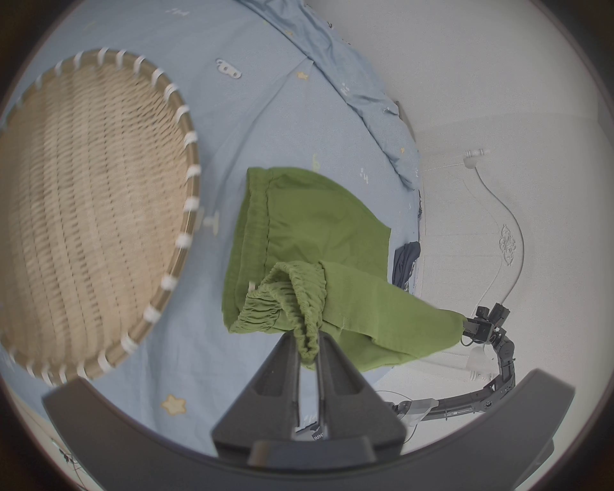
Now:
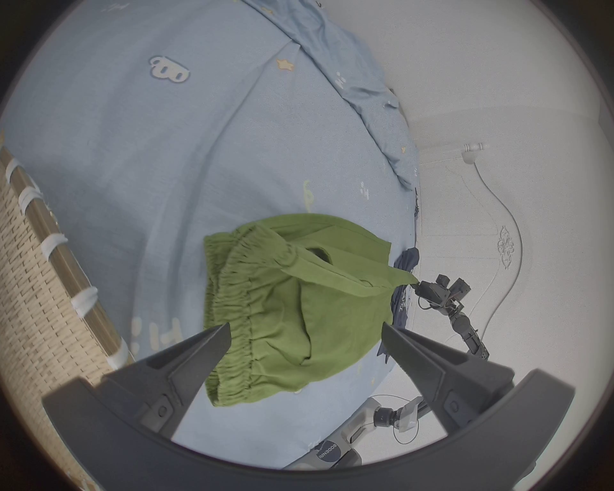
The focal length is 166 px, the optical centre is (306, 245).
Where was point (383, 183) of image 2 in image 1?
[383, 175]
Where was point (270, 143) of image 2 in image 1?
[291, 125]
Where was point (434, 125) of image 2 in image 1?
[438, 134]
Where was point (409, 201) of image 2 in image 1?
[411, 200]
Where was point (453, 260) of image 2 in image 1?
[455, 258]
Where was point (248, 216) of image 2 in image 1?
[275, 164]
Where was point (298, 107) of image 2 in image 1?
[311, 105]
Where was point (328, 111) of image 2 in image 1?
[334, 111]
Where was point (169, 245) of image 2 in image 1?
[224, 165]
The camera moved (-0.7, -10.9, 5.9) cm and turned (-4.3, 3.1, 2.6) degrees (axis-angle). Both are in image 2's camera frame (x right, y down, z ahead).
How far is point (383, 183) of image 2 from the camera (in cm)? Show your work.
In image 1: (383, 175)
Lens distortion: too large to triangulate
Depth ≈ 48.8 cm
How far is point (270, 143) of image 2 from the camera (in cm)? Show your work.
In image 1: (291, 125)
Lens distortion: too large to triangulate
Depth ≈ 18.2 cm
